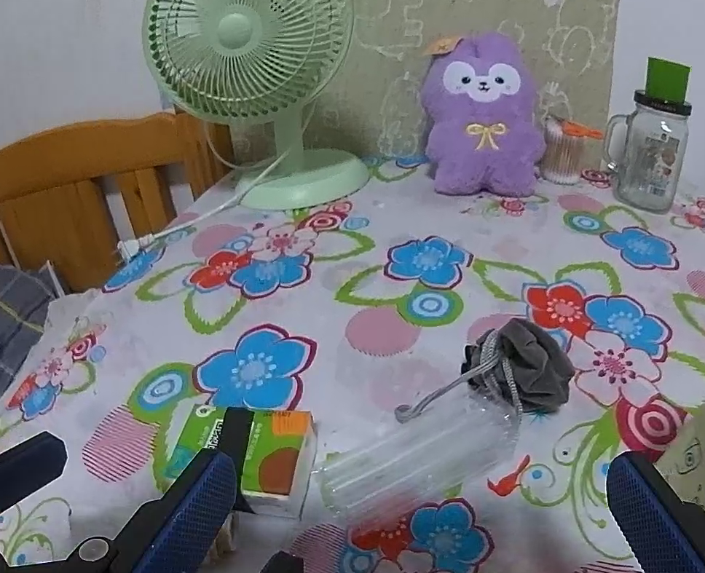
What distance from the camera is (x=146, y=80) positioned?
25.01 inches

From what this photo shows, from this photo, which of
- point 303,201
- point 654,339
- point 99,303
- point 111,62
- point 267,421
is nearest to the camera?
point 267,421

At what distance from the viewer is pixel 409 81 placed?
578mm

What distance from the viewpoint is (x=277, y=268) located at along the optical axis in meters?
0.40

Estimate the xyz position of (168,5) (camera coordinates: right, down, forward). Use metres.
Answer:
(-0.196, -0.284, 0.362)

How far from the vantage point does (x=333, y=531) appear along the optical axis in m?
0.20

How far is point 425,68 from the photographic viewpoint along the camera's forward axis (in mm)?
562

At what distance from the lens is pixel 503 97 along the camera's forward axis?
466mm

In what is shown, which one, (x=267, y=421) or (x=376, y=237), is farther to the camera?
(x=376, y=237)

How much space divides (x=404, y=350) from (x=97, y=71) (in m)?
0.73

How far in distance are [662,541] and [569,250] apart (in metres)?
0.36

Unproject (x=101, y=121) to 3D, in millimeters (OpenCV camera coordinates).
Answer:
(-451, -296, 668)

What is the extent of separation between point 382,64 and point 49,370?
541mm

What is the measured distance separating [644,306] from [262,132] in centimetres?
58.0

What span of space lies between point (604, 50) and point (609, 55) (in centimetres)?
1.0

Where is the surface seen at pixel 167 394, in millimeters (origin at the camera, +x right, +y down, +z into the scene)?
(-128, 70, 282)

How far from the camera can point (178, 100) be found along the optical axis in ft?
1.42

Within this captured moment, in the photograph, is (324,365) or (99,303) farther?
(99,303)

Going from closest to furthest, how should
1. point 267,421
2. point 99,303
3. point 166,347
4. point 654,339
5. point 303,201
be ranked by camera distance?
point 267,421 → point 654,339 → point 166,347 → point 99,303 → point 303,201

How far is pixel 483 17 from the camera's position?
50.5 centimetres

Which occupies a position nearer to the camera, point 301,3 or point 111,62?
point 301,3

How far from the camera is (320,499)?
21.1 cm

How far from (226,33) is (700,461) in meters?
0.47
